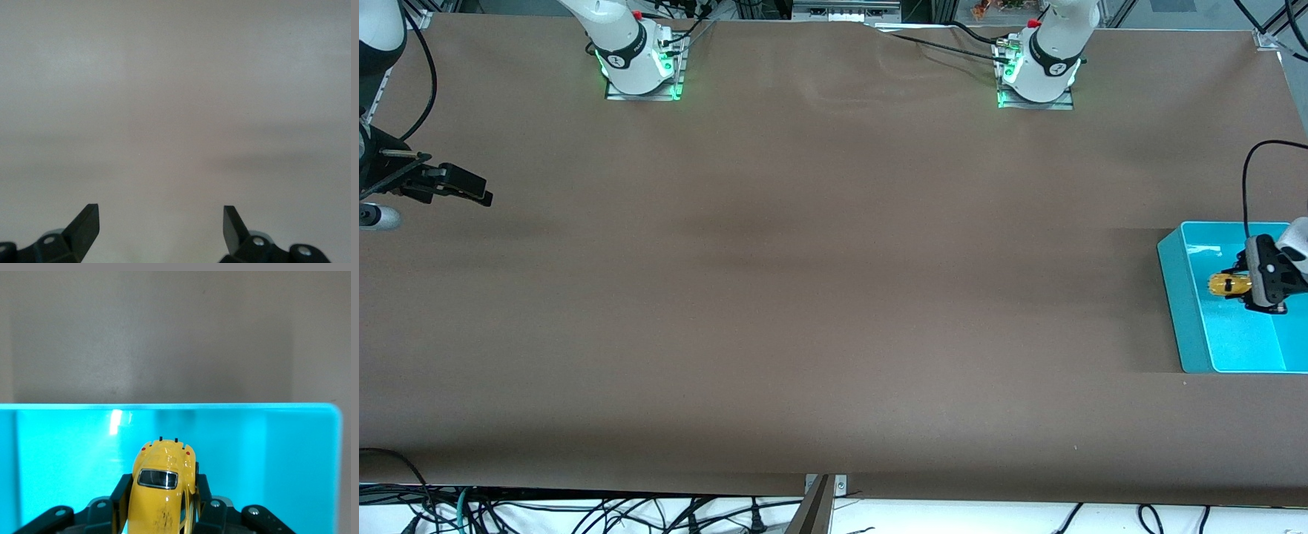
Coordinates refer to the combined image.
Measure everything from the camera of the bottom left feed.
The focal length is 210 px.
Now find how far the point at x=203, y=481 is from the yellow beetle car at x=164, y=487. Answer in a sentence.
The segment joining the yellow beetle car at x=164, y=487 and the point at x=203, y=481 has a length of 3.1 centimeters.

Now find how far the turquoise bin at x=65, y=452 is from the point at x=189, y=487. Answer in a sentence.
The segment joining the point at x=189, y=487 and the turquoise bin at x=65, y=452 has a length of 16.7 centimeters.

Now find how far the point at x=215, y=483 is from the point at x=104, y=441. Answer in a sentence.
The segment joining the point at x=104, y=441 and the point at x=215, y=483 has a length of 14.3 centimeters.

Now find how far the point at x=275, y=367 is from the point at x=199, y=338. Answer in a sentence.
The segment joining the point at x=199, y=338 and the point at x=275, y=367 has a length of 10.4 centimeters.

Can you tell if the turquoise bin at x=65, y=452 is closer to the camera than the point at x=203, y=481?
no

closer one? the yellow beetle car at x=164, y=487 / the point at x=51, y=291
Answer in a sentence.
Out of the yellow beetle car at x=164, y=487 and the point at x=51, y=291, closest to the camera is the yellow beetle car at x=164, y=487.

